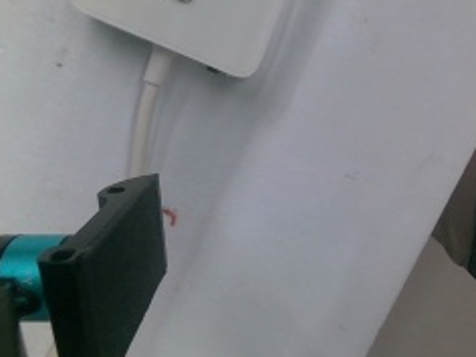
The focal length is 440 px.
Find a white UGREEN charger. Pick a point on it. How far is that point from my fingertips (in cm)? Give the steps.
Where the fingertips would meet: pixel (318, 222), depth: about 11.2 cm
White UGREEN charger: pixel (198, 3), depth: about 18.4 cm
Forward = object depth - fingertip depth = 18.4 - 11.2 = 7.2 cm
Right of the fingertips: about -4.3 cm
Down from the fingertips: about -8.9 cm
Distance = sqrt(forward^2 + right^2 + down^2) = sqrt(7.2^2 + (-4.3)^2 + (-8.9)^2) = 12.2 cm
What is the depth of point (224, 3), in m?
0.185
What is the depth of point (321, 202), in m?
0.244
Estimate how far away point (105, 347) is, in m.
0.079
